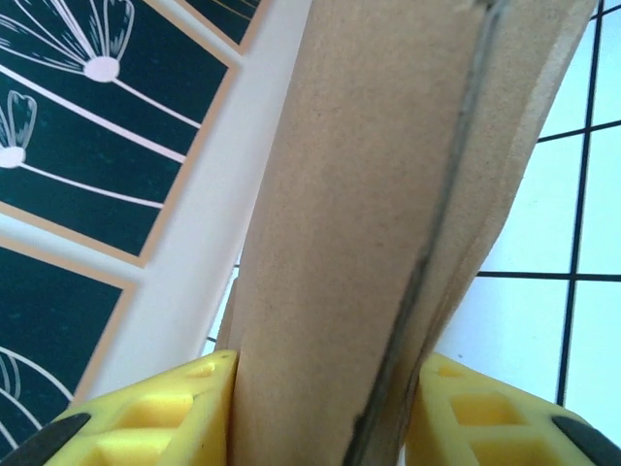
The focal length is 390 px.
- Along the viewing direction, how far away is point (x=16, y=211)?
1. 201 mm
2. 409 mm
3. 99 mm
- 2
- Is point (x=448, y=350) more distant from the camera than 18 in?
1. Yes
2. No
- 2
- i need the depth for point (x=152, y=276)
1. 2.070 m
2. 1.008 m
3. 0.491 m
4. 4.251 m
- 3
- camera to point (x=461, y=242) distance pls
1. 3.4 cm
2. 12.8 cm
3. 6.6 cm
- 3
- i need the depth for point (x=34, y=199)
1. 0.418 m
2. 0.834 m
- 1
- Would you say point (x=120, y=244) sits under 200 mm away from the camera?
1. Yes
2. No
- 2
